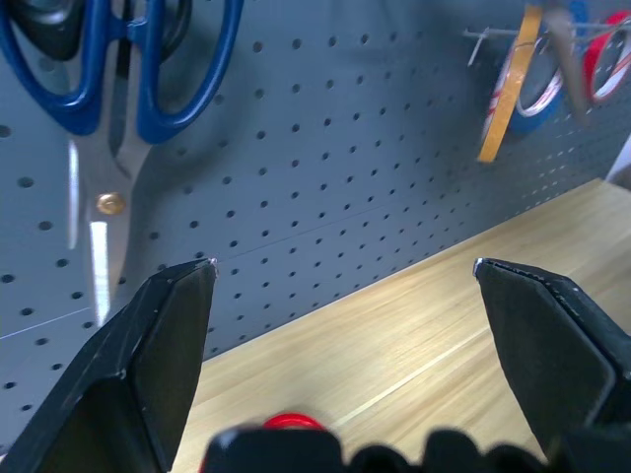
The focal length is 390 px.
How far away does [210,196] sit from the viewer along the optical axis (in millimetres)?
234

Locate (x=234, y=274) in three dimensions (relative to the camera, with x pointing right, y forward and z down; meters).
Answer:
(-0.058, 0.281, 0.025)

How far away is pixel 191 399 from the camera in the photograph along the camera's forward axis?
8.6cm

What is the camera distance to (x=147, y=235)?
0.22 metres

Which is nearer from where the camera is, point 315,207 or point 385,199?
point 315,207

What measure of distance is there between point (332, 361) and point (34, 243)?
0.22m

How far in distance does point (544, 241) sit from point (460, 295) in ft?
0.52

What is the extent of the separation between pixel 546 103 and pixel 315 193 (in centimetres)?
25.9

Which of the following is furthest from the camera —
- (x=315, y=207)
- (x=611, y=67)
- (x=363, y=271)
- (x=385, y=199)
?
(x=611, y=67)

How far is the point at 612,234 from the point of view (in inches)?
18.98

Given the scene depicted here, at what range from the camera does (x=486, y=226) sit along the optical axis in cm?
46.7

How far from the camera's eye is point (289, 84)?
224 mm

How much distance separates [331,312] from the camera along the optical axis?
0.36 m

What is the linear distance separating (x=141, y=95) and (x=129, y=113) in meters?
0.01

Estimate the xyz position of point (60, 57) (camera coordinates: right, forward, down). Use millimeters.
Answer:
(-91, 138, -65)

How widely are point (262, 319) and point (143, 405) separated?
10.47 inches

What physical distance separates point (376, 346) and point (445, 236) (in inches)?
6.30

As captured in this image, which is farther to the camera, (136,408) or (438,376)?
(438,376)

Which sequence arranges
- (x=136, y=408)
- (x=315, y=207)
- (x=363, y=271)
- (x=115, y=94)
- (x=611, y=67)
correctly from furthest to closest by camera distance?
(x=611, y=67) > (x=363, y=271) > (x=315, y=207) > (x=115, y=94) > (x=136, y=408)

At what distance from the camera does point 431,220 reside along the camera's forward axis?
390 millimetres

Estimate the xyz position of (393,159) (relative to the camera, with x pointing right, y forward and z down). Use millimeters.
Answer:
(62, 309, -64)

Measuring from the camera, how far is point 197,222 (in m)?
0.24

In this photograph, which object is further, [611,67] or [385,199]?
[611,67]
